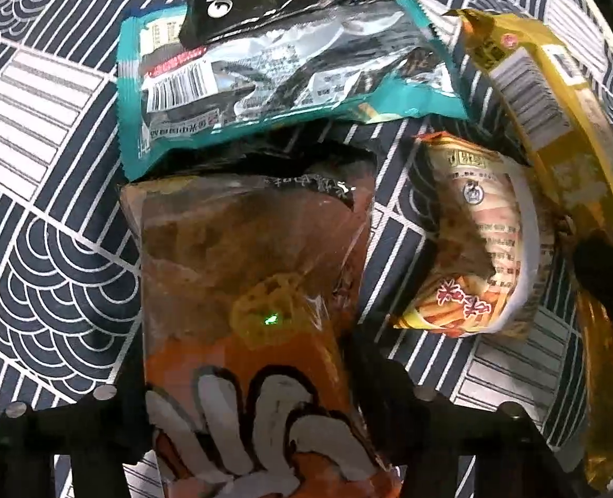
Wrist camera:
(1) Which sits closer to the camera, the surface at (303, 372) or the surface at (82, 104), in this frame?
Solution: The surface at (303, 372).
(2) the orange snack bag located at (255, 365) vs the surface at (459, 5), which is further away
Solution: The surface at (459, 5).
(3) Can you see whether the surface at (126, 82) or the surface at (300, 200) is farther from the camera?
Solution: The surface at (126, 82).
(4) What's the distance from my viewpoint to the surface at (363, 387)?
Solution: Approx. 84 millimeters.
(5) how far the orange snack bag located at (255, 365) from the surface at (363, 387)
Solution: Approx. 34 millimeters.
